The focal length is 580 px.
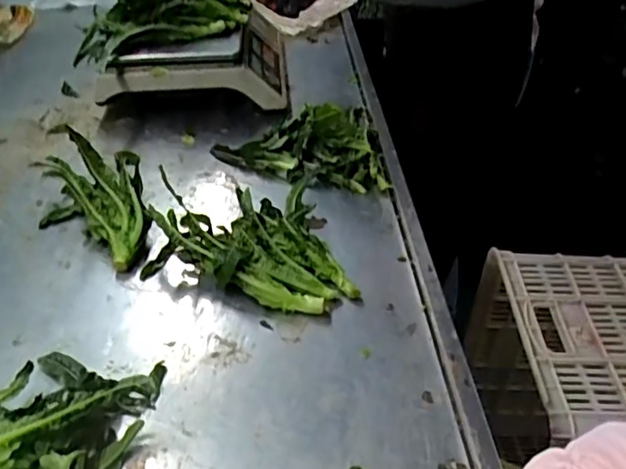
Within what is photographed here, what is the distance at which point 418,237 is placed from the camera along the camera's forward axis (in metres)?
0.706

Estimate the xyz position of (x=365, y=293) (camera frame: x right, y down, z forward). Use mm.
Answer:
(60, 67, 666)

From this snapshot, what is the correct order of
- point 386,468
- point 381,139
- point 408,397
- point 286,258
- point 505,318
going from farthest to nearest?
point 505,318 > point 381,139 > point 286,258 > point 408,397 > point 386,468

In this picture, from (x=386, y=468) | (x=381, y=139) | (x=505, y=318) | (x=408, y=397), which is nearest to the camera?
(x=386, y=468)

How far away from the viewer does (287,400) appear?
567 mm

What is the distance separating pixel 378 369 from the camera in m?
0.591

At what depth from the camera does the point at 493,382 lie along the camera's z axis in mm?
1319

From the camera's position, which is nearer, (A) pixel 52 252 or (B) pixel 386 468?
(B) pixel 386 468

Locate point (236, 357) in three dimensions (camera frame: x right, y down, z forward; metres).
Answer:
(-0.079, 0.127, 0.605)

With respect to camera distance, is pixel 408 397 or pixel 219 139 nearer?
pixel 408 397

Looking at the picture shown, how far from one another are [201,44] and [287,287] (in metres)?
0.501

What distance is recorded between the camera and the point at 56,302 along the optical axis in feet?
2.156

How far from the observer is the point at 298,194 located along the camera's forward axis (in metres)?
0.785

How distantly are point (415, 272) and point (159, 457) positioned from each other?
34.5 centimetres

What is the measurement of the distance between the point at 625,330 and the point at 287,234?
604 mm

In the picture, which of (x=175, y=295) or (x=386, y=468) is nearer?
(x=386, y=468)

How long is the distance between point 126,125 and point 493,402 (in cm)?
103.3

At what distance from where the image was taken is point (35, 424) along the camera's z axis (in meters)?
0.480

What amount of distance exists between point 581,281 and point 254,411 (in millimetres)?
694

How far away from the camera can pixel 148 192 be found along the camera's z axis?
830 mm

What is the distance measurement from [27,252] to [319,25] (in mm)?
820

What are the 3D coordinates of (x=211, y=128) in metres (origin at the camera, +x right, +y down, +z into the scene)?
(-0.168, -0.175, 0.968)

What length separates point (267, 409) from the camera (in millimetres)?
561
